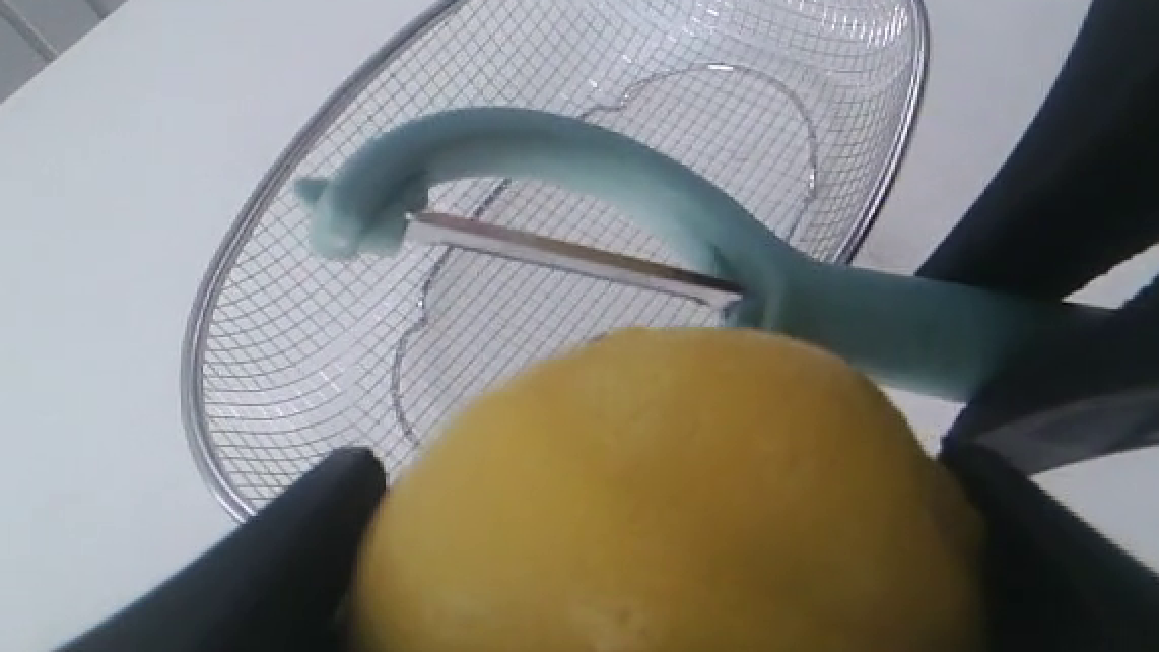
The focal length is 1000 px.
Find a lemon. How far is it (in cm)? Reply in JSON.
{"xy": [678, 559], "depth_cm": 8.0}
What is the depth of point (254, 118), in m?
0.51
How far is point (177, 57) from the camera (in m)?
0.56
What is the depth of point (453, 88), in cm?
43.1
